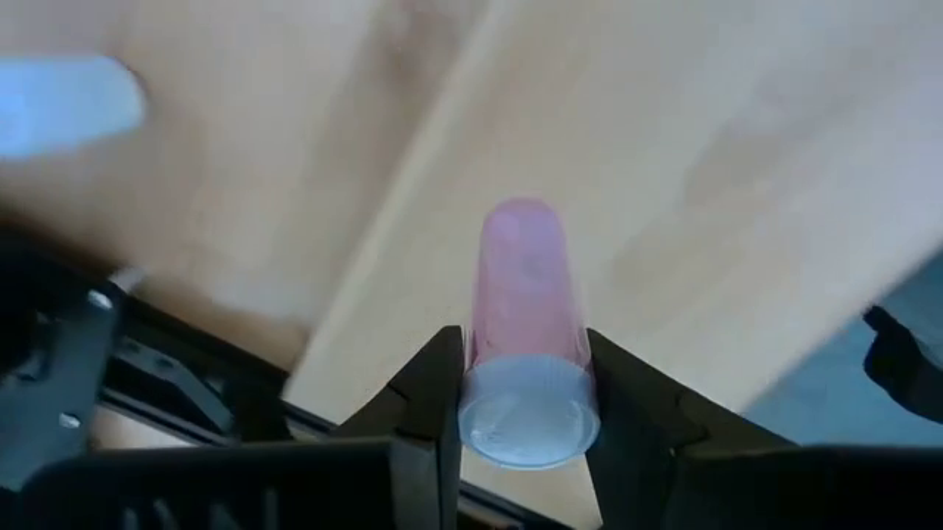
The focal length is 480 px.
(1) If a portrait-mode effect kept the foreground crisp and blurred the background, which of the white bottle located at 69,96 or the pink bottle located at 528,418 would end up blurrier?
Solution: The white bottle
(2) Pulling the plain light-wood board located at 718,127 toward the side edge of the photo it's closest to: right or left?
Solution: Right
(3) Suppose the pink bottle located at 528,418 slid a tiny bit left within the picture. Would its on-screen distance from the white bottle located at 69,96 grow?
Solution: No
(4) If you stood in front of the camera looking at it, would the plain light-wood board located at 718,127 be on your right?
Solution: No
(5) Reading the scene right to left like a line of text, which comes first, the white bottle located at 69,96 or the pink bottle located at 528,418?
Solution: The pink bottle
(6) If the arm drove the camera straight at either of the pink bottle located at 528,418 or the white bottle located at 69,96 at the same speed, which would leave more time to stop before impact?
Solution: The white bottle
